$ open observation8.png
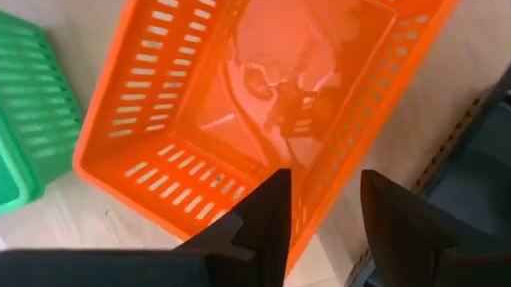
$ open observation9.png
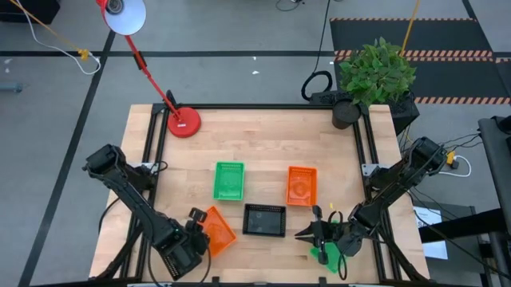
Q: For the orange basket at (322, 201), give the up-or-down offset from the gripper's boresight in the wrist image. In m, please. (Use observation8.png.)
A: 0.020 m down
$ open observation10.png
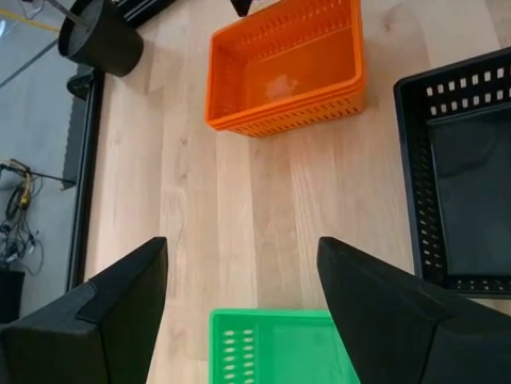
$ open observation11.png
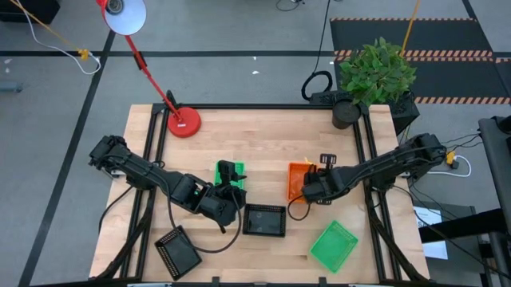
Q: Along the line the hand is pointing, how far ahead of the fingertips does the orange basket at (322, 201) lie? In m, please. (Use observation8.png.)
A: 0.022 m
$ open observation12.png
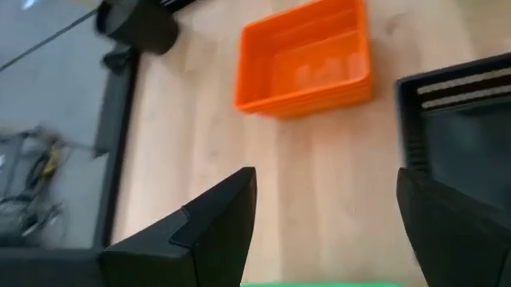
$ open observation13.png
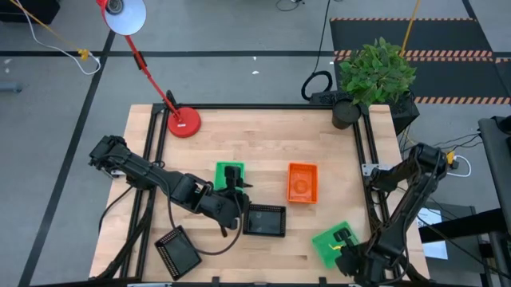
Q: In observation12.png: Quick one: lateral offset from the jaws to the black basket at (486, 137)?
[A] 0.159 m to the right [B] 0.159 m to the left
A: [A] 0.159 m to the right
